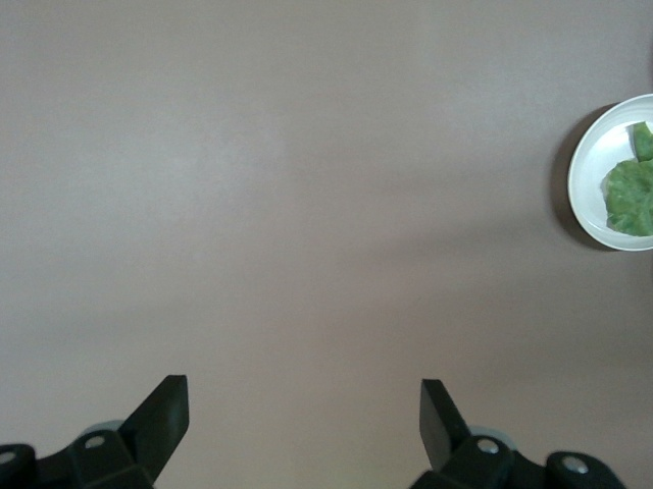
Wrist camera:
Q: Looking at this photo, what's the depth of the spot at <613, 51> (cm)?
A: The depth is 49.7 centimeters.
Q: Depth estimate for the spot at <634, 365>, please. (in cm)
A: 58.3 centimeters, roughly.
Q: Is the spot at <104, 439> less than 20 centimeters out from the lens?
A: yep
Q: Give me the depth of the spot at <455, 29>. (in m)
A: Depth: 0.490 meters.
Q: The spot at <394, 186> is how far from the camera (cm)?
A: Roughly 52.7 centimeters.
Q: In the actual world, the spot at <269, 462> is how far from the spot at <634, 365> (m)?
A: Around 0.568 meters.
